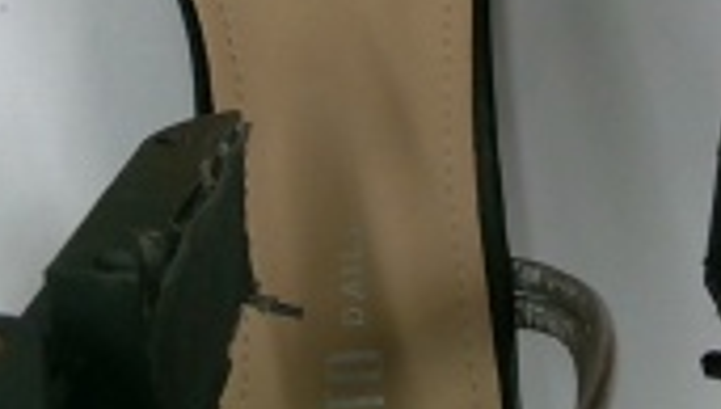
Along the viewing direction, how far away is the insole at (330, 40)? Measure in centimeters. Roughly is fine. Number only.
15
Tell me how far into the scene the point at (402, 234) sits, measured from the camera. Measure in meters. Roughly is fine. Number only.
0.14
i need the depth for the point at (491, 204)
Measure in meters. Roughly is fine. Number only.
0.15
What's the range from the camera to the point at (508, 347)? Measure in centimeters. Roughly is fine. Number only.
15
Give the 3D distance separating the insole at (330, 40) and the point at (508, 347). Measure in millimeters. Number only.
56
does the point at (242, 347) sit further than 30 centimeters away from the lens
No.
